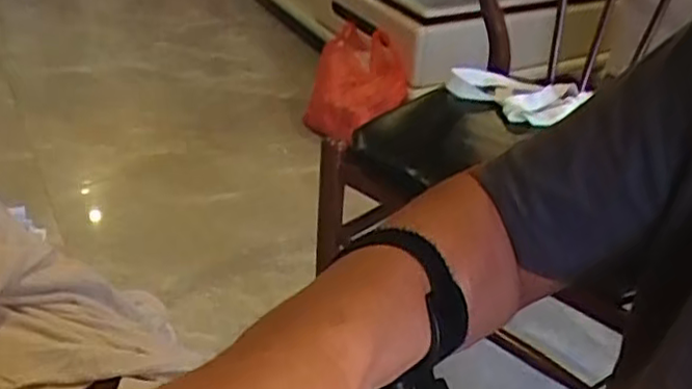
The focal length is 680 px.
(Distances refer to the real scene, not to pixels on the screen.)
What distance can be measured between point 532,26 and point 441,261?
132.4 cm

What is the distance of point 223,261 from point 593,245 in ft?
3.18

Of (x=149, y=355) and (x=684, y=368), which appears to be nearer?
(x=684, y=368)

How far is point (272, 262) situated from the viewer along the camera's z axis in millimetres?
1255

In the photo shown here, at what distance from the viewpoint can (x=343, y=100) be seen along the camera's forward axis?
1415mm

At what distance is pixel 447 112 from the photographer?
0.93 metres

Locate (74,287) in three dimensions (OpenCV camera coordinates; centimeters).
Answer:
(-32.5, 11.1, 81.8)

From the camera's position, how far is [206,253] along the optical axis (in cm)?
122.7

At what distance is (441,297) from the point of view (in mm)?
304

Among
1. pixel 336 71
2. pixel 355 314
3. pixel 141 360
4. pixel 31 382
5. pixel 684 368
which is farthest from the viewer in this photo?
pixel 336 71

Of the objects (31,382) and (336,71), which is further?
(336,71)

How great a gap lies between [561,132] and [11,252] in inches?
25.74

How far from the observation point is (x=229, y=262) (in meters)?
1.23

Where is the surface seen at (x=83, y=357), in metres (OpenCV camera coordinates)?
(-0.294, 0.182, 0.766)

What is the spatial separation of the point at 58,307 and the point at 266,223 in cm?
53.4

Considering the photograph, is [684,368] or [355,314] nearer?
[355,314]

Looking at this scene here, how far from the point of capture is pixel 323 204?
0.89 metres

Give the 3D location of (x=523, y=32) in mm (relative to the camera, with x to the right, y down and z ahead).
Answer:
(387, -353, 1493)

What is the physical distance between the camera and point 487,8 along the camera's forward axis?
1.01 m

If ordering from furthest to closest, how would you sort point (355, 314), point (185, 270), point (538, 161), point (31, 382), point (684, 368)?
point (185, 270) > point (31, 382) > point (538, 161) > point (684, 368) > point (355, 314)

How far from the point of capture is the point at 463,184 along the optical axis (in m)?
0.37

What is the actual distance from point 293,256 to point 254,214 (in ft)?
0.37

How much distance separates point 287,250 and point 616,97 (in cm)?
100.0
